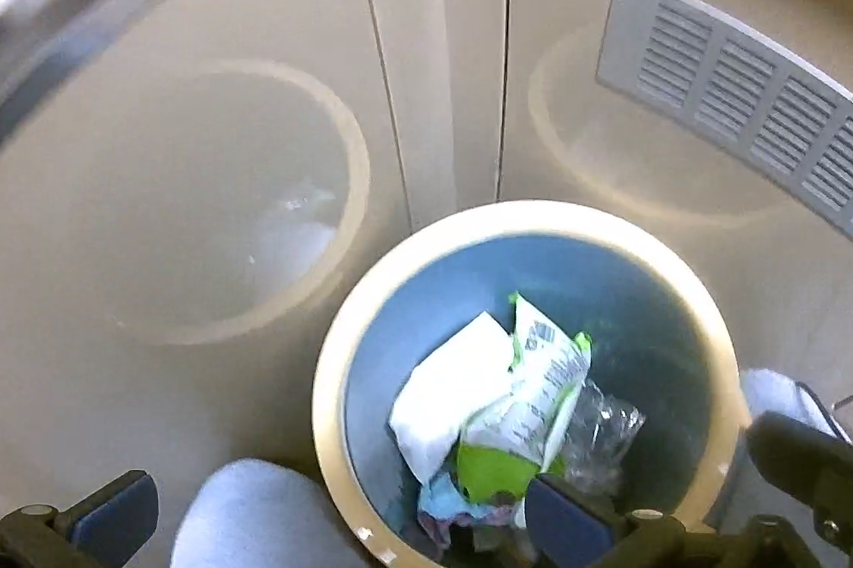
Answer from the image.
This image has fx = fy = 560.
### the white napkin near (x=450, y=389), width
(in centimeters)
Best guess: 6.5 centimeters.

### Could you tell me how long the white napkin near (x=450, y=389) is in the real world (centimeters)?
I'd guess 14.0 centimeters.

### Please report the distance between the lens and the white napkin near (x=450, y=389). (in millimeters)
The depth is 480 millimeters.

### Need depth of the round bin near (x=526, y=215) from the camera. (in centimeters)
I'd say 41.2 centimeters.

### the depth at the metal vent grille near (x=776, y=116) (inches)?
The metal vent grille near (x=776, y=116) sits about 9.0 inches away.

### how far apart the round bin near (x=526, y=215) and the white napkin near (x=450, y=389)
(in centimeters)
Best guess: 16.3 centimeters.

